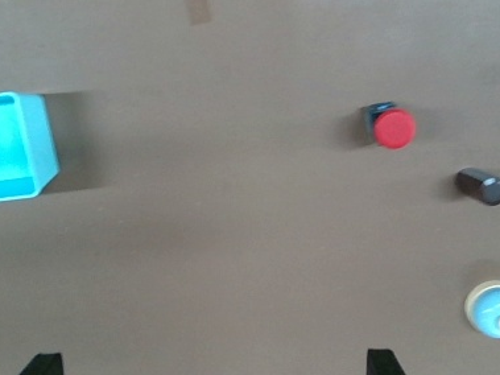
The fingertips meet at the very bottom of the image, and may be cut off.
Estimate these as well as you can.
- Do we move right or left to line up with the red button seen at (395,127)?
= right
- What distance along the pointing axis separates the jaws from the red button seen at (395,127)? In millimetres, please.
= 322
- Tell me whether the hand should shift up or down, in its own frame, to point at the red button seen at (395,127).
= up
